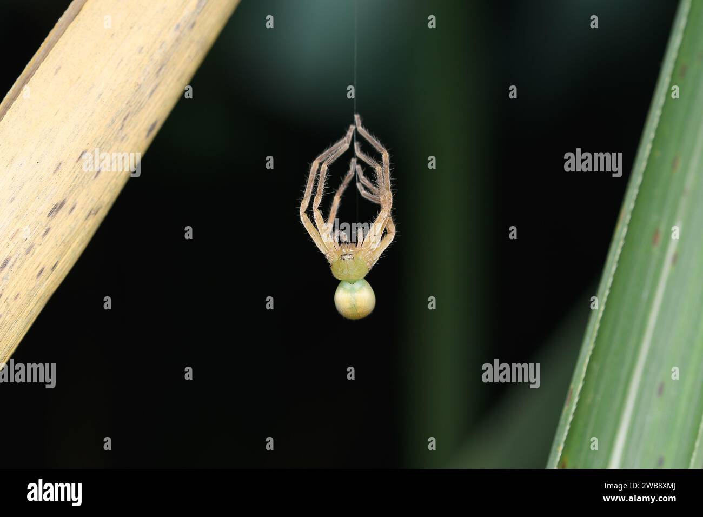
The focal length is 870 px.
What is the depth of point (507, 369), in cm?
9.3
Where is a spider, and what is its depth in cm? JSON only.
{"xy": [338, 241], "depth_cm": 8.7}
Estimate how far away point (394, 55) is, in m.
0.092
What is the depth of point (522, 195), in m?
0.096
